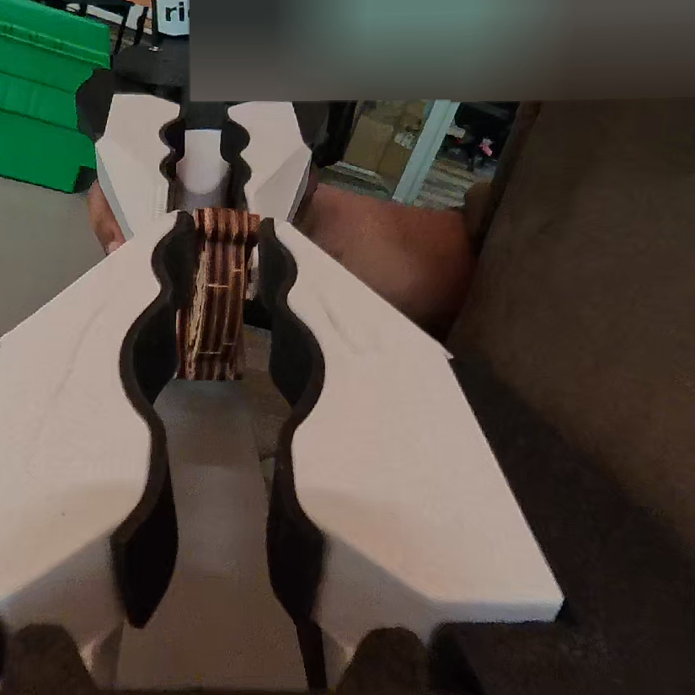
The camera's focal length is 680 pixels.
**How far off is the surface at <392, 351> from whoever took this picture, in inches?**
I'd estimate 3.9 inches.

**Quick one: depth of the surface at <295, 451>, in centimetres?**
Approximately 8.1 centimetres.

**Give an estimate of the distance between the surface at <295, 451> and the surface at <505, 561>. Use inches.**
Looks like 1.0 inches.

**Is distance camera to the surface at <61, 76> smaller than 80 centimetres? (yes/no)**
yes

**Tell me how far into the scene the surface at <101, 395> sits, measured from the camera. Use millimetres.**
Roughly 83 millimetres.

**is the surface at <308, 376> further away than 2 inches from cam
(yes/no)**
yes

